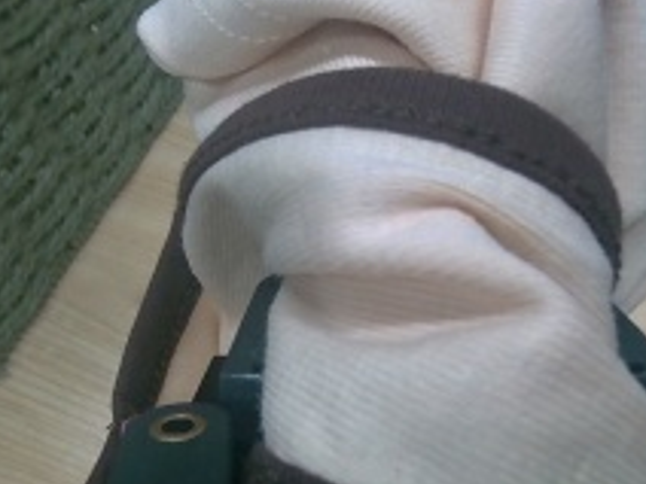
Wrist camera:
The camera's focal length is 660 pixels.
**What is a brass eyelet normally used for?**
It reinforces a hole so that a cord, hook or fastener can pass through without tearing the material.

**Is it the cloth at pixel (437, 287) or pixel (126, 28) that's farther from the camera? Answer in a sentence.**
Pixel (126, 28) is more distant.

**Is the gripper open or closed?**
It looks open, with dark parts on either side of the pale fabric, though the fabric hides much of the view.

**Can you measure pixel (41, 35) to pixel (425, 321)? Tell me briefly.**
Close to 157 mm.

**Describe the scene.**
A pale cream, finely ribbed fabric with dark brown trim is bunched up close to the camera. Dark green parts, one with a brass-coloured ring, are at the lower edge. A green, coarsely textured woven item lies on a light wood-look surface at the left.

